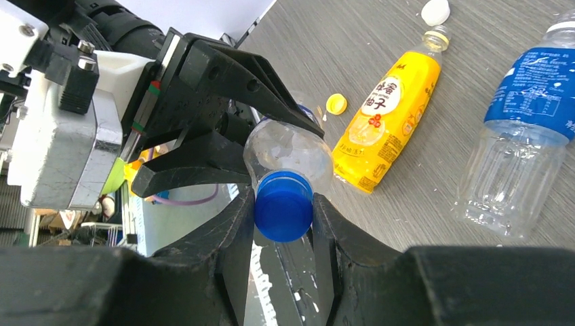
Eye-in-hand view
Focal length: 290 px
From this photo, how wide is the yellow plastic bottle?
64 mm
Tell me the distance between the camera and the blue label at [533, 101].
244 mm
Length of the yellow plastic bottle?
214 mm
